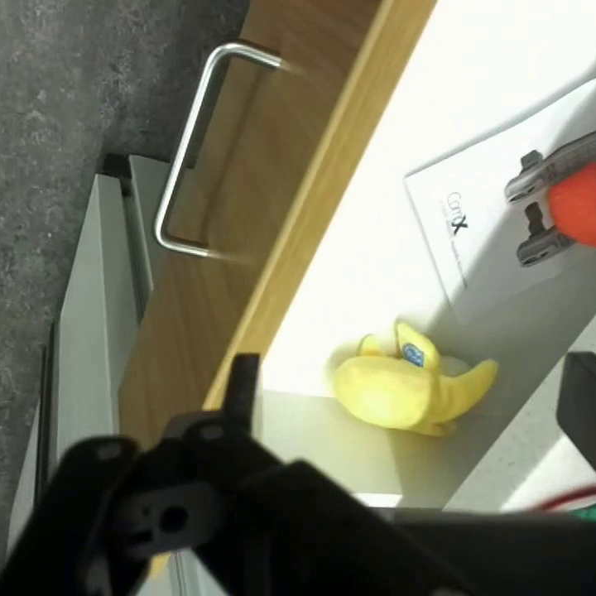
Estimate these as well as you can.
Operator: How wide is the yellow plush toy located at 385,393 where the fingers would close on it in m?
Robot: 0.100
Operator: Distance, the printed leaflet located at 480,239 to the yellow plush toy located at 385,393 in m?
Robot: 0.130
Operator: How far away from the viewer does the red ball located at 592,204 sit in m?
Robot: 0.408
